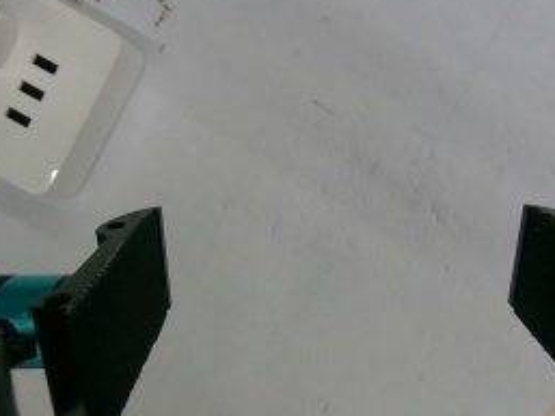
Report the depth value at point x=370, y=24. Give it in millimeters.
236 millimeters.

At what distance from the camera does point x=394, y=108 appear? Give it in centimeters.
About 23.7 centimeters from the camera.

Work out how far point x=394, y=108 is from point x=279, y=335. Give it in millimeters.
I'd say 131 millimeters.

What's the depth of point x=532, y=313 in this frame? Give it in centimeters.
Looks like 10.3 centimeters.

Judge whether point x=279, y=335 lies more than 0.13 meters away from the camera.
yes

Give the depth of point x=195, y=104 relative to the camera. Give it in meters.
Its depth is about 0.244 meters.

